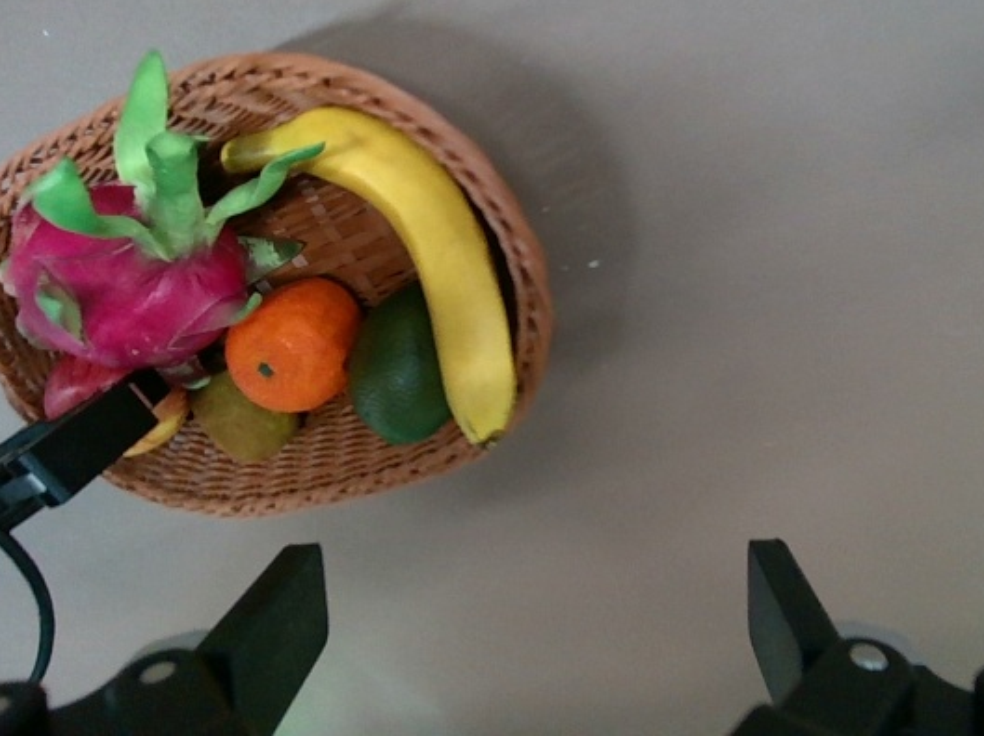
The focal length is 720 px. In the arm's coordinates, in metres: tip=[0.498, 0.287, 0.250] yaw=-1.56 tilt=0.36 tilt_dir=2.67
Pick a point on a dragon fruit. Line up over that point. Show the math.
Dragon fruit: at (127, 276)
Going straight down, the gripper lands at: (638, 208)
Gap right in the picture ≈ -0.227 m
Gap up in the picture ≈ -0.008 m
Picture right, in the arm's axes = (cos(yaw), sin(yaw)) = (cos(-1.56), sin(-1.56)) = (0.011, -1.000)
Picture up, in the arm's axes = (-sin(yaw), cos(yaw)) = (1.000, 0.011)
Move = gap right × picture right + gap up × picture up = -0.227 × (0.011, -1.000) + (-0.008) × (1.000, 0.011) = (-0.010, 0.227) m
Target = tip + move = (0.498, 0.287) + (-0.010, 0.227) = (0.488, 0.514) m
Length of the move = √((-0.010)² + 0.227²) = 0.227 m
Lined up to begin with (within 0.02 m)? 0.227 ≥ 0.02, so no
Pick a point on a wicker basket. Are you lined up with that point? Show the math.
Wicker basket: at (231, 95)
Going straight down, the gripper lands at: (638, 208)
Gap right in the picture ≈ -0.181 m
Gap up in the picture ≈ 0.069 m
Picture right, in the arm's axes = (cos(yaw), sin(yaw)) = (cos(-1.56), sin(-1.56)) = (0.011, -1.000)
Picture up, in the arm's axes = (-sin(yaw), cos(yaw)) = (1.000, 0.011)
Move = gap right × picture right + gap up × picture up = -0.181 × (0.011, -1.000) + 0.069 × (1.000, 0.011) = (0.067, 0.182) m
Target = tip + move = (0.498, 0.287) + (0.067, 0.182) = (0.565, 0.469) m
Length of the move = √(0.067² + 0.182²) = 0.194 m
Lined up (within 0.02 m)? 0.194 ≥ 0.02, so no
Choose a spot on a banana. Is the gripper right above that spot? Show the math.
Banana: at (367, 158)
Going straight down, the gripper lands at: (638, 208)
Gap right in the picture ≈ -0.122 m
Gap up in the picture ≈ 0.039 m
Picture right, in the arm's axes = (cos(yaw), sin(yaw)) = (cos(-1.56), sin(-1.56)) = (0.011, -1.000)
Picture up, in the arm's axes = (-sin(yaw), cos(yaw)) = (1.000, 0.011)
Move = gap right × picture right + gap up × picture up = -0.122 × (0.011, -1.000) + 0.039 × (1.000, 0.011) = (0.038, 0.122) m
Target = tip + move = (0.498, 0.287) + (0.038, 0.122) = (0.536, 0.409) m
Length of the move = √(0.038² + 0.122²) = 0.128 m
Lined up (within 0.02 m)? 0.128 ≥ 0.02, so no
